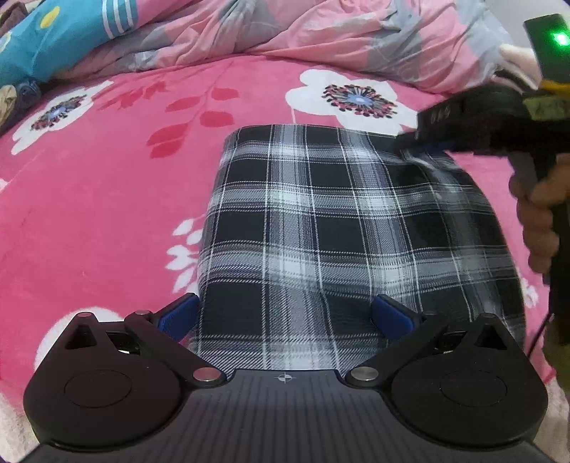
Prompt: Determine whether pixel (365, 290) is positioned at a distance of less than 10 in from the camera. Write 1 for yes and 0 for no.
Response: 1

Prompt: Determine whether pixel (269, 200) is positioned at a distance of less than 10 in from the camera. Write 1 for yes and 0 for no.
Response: 1

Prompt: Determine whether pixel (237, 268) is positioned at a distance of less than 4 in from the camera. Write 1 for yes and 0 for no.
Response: 0

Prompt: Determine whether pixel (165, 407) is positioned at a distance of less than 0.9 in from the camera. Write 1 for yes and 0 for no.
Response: 0

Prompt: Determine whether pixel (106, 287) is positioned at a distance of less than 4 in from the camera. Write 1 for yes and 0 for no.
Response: 0

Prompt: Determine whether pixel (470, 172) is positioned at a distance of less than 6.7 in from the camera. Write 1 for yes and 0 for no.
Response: 0

